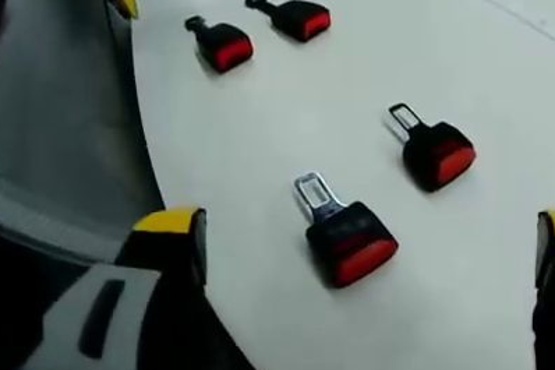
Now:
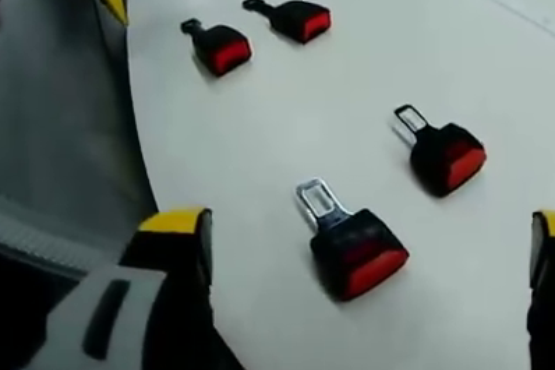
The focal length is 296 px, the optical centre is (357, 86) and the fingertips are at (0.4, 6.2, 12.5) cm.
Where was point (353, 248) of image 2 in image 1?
[346, 238]
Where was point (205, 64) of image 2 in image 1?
[208, 61]
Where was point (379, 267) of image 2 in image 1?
[371, 256]
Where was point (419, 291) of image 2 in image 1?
[409, 280]
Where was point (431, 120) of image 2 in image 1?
[424, 118]
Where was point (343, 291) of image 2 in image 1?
[336, 278]
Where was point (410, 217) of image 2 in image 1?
[401, 210]
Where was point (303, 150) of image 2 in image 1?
[300, 143]
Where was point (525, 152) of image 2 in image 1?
[516, 151]
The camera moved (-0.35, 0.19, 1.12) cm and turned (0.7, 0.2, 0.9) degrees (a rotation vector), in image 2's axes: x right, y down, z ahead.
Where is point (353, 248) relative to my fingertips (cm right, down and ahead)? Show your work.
Same point in image 1: (346, 238)
Lens distortion: too large to triangulate
Depth ≈ 15.7 cm
Right of the camera ≈ -0.2 cm
Down from the camera ≈ 9.7 cm
Offset = (right, down, depth) - fingertips = (-0.2, 9.7, 15.7) - (0.4, 6.2, 12.5) = (-0.6, 3.5, 3.2) cm
If I closed now, would that point be between the fingertips? no
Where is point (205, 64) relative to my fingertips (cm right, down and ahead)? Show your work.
Same point in image 1: (208, 61)
Lens distortion: too large to triangulate
Depth ≈ 30.5 cm
Right of the camera ≈ -17.2 cm
Down from the camera ≈ -2.4 cm
Offset = (right, down, depth) - fingertips = (-17.2, -2.4, 30.5) - (0.4, 6.2, 12.5) = (-17.6, -8.6, 18.0) cm
If I closed now, would that point be between the fingertips? no
